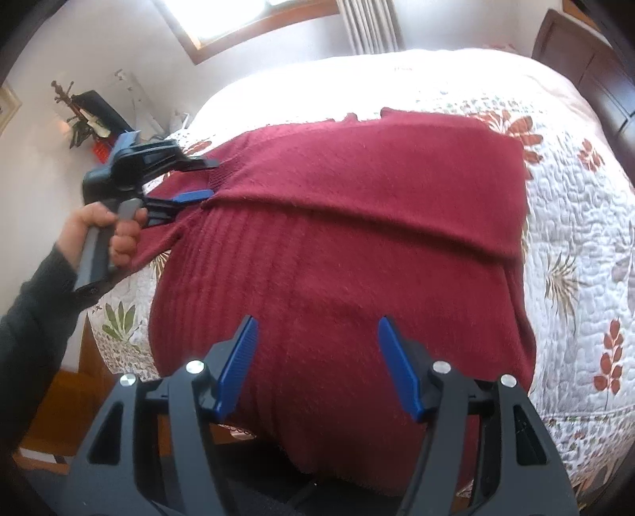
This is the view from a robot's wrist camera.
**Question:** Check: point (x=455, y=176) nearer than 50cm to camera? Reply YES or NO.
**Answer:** YES

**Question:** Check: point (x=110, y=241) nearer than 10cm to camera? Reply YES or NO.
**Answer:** NO

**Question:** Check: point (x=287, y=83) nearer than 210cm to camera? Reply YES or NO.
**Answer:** YES

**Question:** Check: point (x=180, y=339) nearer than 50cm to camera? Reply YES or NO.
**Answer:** YES

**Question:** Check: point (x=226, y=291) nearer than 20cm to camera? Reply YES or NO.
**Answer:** NO

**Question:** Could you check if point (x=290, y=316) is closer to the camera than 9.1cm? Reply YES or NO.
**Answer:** NO

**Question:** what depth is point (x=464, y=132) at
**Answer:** 23cm

